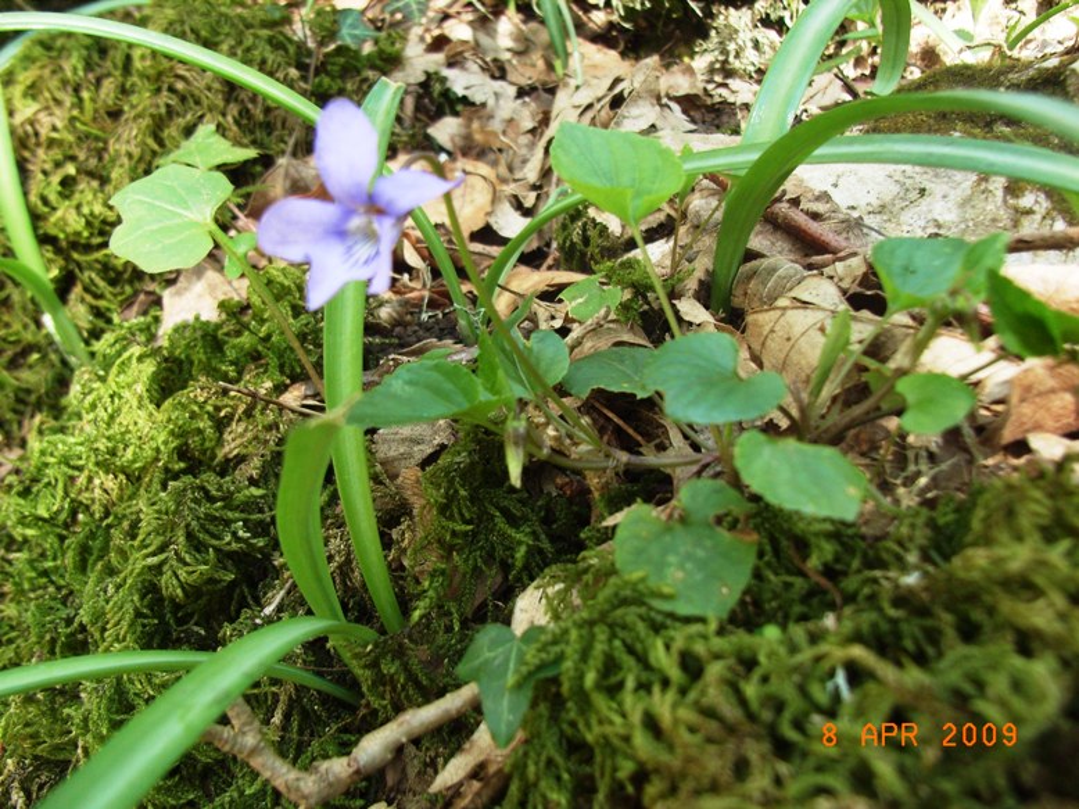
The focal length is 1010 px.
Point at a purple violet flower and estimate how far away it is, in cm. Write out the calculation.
Location: (350, 210)
Endpoints: (308, 307), (375, 132)
Size in pixels = sqrt((375 - 308)^2 + (307 - 132)^2) = 187 px
True size ≈ 2.2 cm
Depth = focal length * true size / size in pixels = 1010 * 2.2 / 187 = 11.9 cm
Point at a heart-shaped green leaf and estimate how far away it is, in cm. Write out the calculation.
Location: (710, 382)
Endpoints: (648, 364), (780, 401)
Size in pixels = sqrt((780 - 648)^2 + (401 - 364)^2) = 137 px
True size ≈ 1.6 cm
Depth = focal length * true size / size in pixels = 1010 * 1.6 / 137 = 11.8 cm
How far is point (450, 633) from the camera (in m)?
0.158
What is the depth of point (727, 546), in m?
0.116
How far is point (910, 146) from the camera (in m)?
0.144
